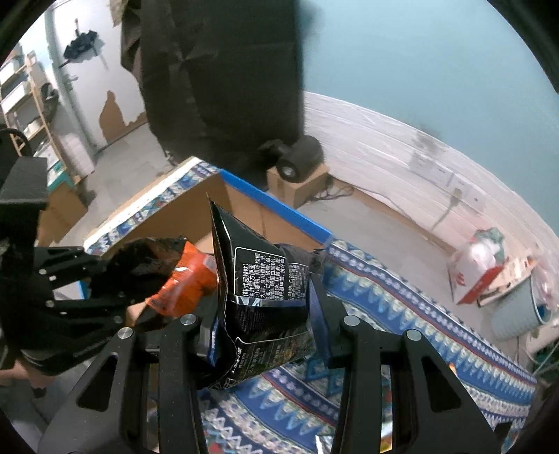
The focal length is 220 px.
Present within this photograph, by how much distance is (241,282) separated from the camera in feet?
0.30

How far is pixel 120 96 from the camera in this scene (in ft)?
5.06

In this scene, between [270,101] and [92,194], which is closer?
[270,101]

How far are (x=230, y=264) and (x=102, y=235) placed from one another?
49.6 cm

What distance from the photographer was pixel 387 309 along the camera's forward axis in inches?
10.51

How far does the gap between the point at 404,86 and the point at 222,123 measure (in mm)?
617

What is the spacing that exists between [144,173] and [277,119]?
99.7 centimetres

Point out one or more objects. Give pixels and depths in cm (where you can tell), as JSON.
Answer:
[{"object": "orange packet", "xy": [185, 290], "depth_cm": 24.8}, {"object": "grey bin", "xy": [517, 311]}]

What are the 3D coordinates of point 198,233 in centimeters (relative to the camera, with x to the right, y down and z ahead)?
(-13.3, 1.4, 38.3)

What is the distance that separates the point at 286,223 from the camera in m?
0.30

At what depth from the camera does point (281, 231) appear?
0.33 meters

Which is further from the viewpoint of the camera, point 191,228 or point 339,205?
point 339,205

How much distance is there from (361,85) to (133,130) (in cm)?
230.8

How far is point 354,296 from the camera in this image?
0.29 meters

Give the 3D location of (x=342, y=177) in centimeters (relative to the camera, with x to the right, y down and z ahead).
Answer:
(33.4, -22.5, 95.1)

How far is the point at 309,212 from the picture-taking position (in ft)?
2.96

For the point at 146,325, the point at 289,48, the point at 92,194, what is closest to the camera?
the point at 146,325

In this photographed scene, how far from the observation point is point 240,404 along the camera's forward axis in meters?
0.21
